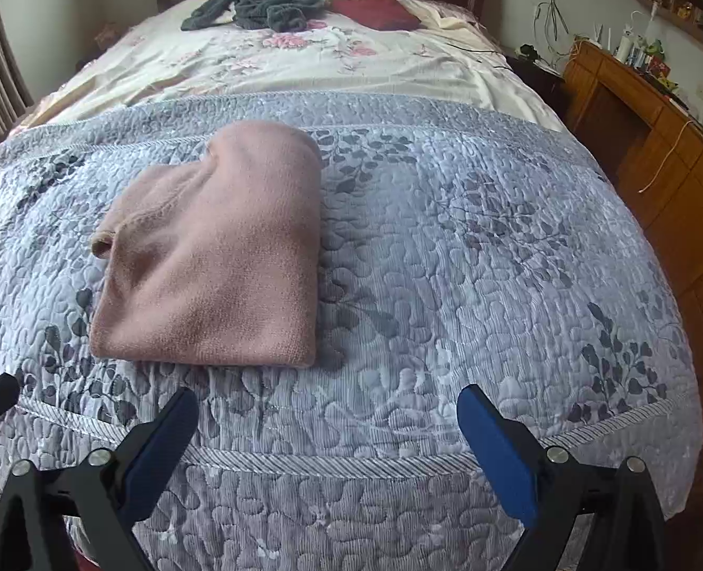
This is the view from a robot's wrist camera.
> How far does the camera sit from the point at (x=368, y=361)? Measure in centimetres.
The depth is 27.2 centimetres.
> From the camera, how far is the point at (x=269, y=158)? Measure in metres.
About 0.303 metres.
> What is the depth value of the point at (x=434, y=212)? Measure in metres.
Looks like 0.380 metres.
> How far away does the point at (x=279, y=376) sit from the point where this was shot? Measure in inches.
Approximately 10.7 inches.
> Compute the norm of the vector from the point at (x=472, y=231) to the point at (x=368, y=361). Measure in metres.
About 0.209 metres, straight-line.
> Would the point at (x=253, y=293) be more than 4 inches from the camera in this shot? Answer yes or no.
yes
